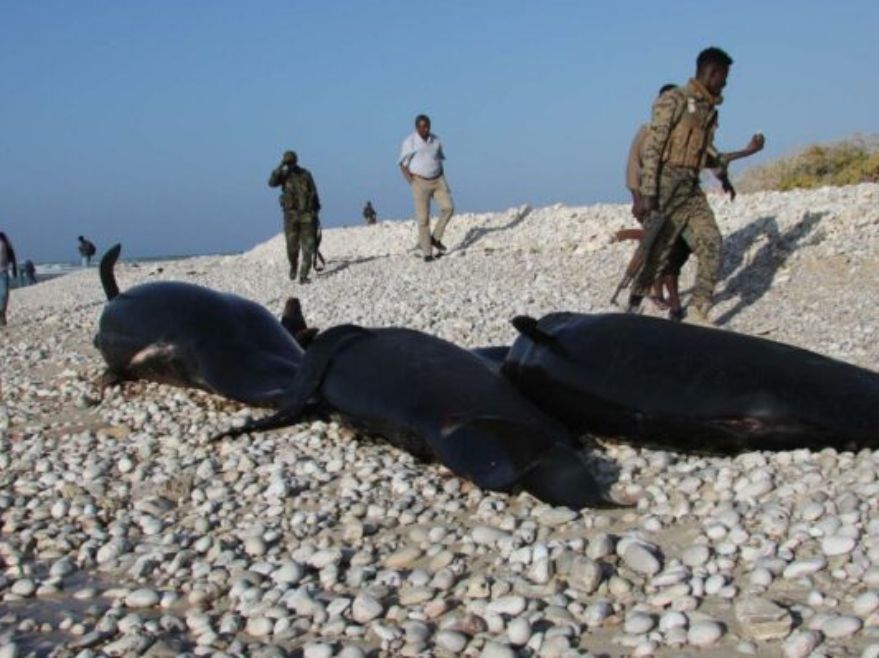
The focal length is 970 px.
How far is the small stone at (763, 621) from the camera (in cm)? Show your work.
Edge pixels: (733, 618), (794, 618)
Real size ≈ 17.9 cm
Size in pixels = 794 − 733 = 61 px
Depth = focal length × real size ÷ size in pixels = 970 × 17.9 ÷ 61 = 284.6 cm
